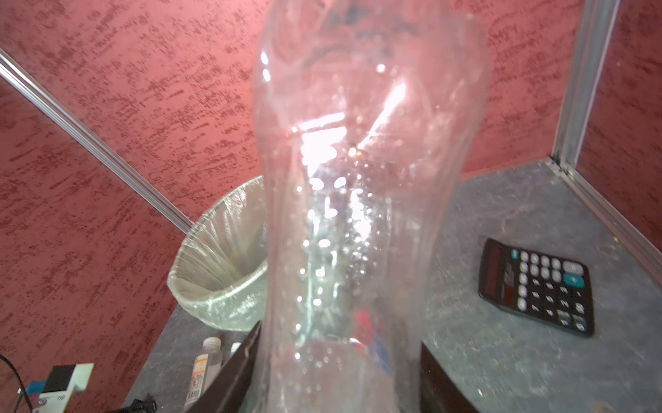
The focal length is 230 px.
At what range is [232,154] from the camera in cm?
68.3

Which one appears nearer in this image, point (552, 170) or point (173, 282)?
point (173, 282)

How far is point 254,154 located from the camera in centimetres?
67.1

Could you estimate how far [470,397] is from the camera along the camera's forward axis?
1.141ft

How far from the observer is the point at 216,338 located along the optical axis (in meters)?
0.58

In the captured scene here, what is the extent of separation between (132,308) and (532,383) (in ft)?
3.23

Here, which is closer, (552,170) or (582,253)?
(582,253)

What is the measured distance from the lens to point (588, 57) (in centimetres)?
43.1

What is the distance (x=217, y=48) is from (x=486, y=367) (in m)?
0.75

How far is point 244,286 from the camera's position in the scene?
0.29 meters

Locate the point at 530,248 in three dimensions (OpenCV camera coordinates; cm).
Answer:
(39.3, 8.2, 44.6)

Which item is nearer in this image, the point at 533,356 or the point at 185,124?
the point at 533,356

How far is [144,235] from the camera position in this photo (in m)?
0.79

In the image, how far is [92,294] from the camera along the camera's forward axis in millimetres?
644

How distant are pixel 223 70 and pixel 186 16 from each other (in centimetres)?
10.5

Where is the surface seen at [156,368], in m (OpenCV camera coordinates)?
(-0.468, 0.423, 0.634)

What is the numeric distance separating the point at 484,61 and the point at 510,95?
4.08 inches
